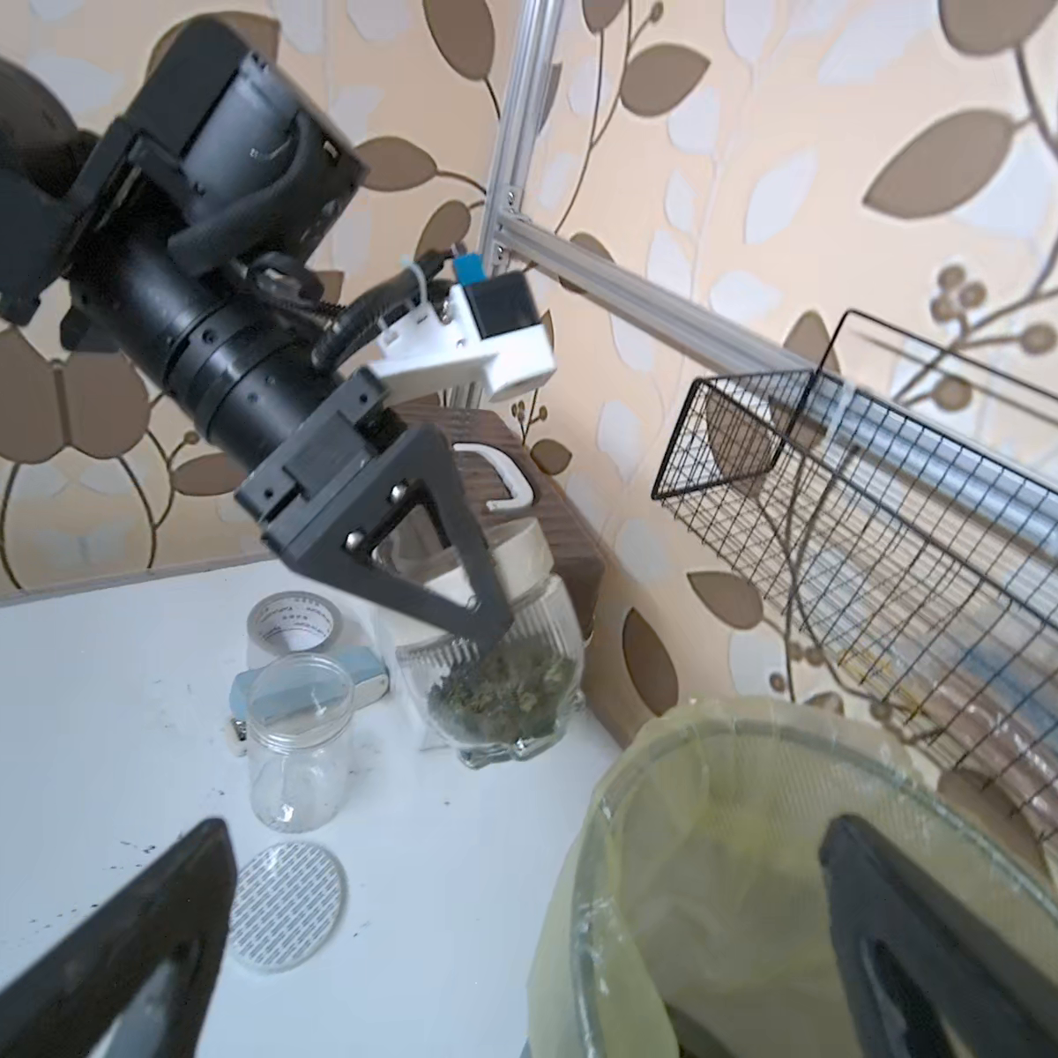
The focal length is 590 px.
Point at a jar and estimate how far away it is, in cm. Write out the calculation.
Location: (299, 707)
Endpoints: (248, 742), (351, 742)
Apparent span = 351 − 248 = 103 px
Real span ≈ 8.5 cm
Depth = focal length × real span / apparent span = 590 × 8.5 / 103 = 48.7 cm
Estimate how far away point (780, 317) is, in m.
0.509
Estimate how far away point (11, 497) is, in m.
0.650
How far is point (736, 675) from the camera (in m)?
0.566
